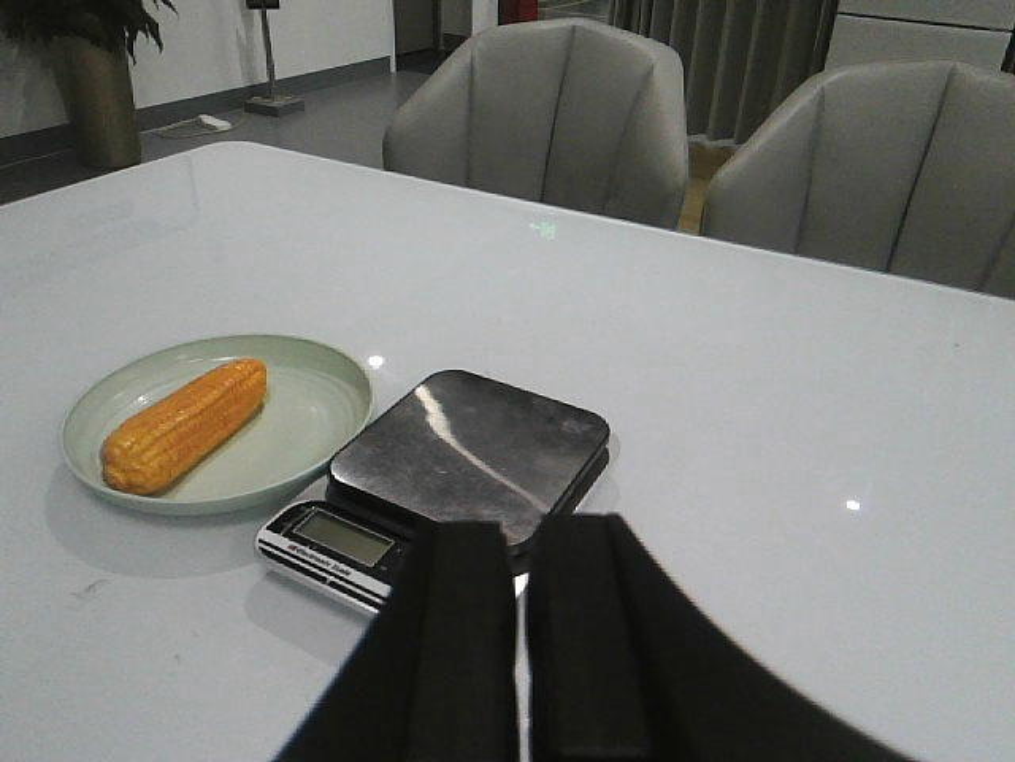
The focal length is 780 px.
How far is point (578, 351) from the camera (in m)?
0.658
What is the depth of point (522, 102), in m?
1.241
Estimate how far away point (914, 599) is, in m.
0.434
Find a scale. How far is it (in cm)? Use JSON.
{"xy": [470, 448], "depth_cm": 47.6}
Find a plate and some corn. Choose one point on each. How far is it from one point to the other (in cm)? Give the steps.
Plate: pixel (319, 400), depth ≈ 56.9 cm
Corn: pixel (160, 443), depth ≈ 46.9 cm
Offset across the image ≈ 7.4 cm
Depth offset = 56.9 - 46.9 = 10.0 cm
Straight-line distance = √(offset across the image² + depth offset²) = √(7.4² + 10.0²) = 12.4 cm
